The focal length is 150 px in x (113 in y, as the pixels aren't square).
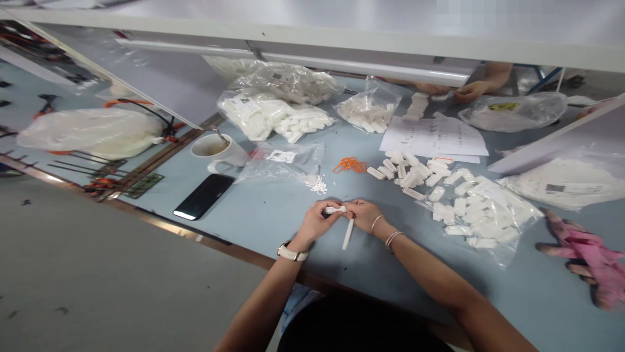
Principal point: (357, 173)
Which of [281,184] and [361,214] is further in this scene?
[281,184]

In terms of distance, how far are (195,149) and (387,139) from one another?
0.551 meters

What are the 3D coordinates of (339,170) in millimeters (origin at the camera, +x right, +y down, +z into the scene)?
(-54, -13, 464)

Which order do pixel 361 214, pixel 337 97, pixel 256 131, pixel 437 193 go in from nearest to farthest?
pixel 361 214 < pixel 437 193 < pixel 256 131 < pixel 337 97

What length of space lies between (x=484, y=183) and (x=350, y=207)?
0.334 meters

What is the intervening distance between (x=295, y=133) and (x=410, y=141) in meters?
0.380

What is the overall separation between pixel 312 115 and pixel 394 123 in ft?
0.932

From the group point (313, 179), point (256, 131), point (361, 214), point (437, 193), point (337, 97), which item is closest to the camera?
point (361, 214)

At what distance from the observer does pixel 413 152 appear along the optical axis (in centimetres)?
48.3

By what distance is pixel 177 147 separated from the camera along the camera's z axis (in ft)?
1.780

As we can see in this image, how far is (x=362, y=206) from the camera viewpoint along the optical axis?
0.343m

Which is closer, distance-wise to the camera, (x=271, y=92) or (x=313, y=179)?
(x=313, y=179)

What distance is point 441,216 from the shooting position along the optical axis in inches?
14.91

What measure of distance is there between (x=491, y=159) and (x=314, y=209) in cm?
54.9

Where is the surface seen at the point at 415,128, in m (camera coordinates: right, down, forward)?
(0.205, -0.212, 0.545)

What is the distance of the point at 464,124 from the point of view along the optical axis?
1.712 feet

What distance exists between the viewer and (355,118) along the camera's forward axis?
0.525 m

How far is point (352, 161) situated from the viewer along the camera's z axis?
0.476 m

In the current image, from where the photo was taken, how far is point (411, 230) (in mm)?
371

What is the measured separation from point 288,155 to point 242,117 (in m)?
0.222

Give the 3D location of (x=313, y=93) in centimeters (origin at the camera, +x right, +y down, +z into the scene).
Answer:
(-17.8, -43.2, 63.1)

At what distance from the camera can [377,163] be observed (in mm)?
473

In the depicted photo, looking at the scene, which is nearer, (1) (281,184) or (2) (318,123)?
(1) (281,184)
